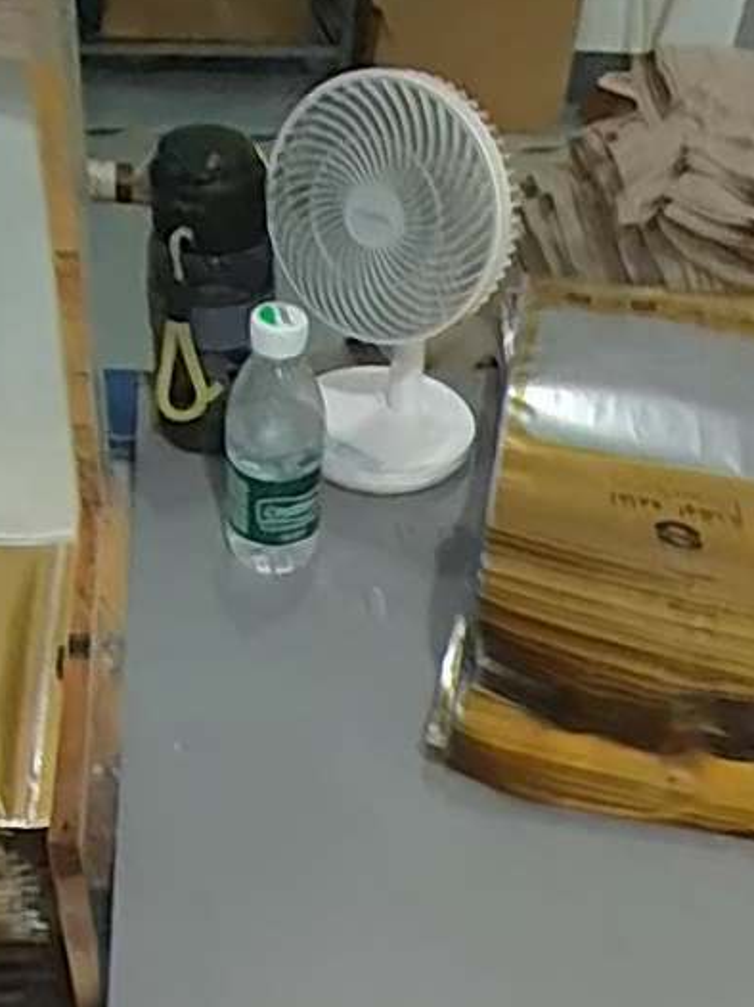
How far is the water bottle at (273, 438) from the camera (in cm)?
71.0
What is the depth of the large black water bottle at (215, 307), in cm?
76.3
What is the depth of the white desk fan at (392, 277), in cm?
75.6
